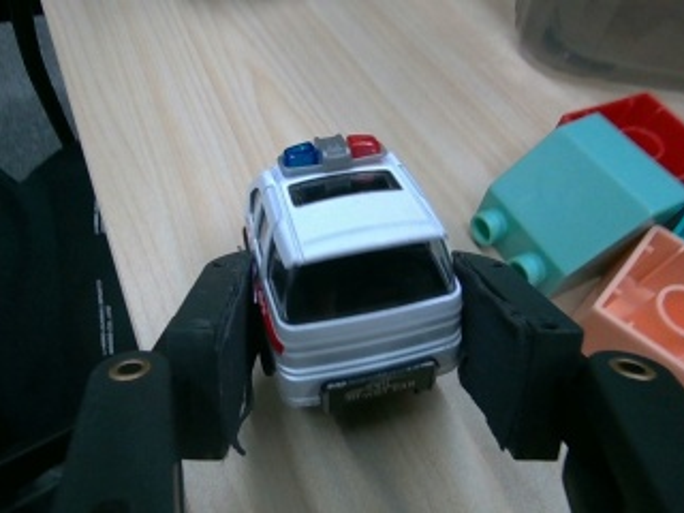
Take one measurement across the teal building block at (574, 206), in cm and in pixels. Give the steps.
True size ≈ 3.3 cm
Opposite edges: (528, 152), (614, 253)
Apparent size = √((614 − 528)² + (253 − 152)²) = 133 px
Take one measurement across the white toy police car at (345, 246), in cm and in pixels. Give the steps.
True size ≈ 4.9 cm
Opposite edges: (321, 140), (380, 394)
Apparent size = √((380 − 321)² + (394 − 140)²) = 261 px
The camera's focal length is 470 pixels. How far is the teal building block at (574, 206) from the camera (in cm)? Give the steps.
Depth = focal length × true size / apparent size = 470 × 3.3 / 133 = 11.7 cm
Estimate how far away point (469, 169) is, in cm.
15.3
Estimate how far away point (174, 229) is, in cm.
13.7
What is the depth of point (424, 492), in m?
0.100
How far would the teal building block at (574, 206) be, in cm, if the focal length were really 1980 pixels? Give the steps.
Depth = focal length × true size / apparent size = 1980 × 3.3 / 133 = 49.1 cm
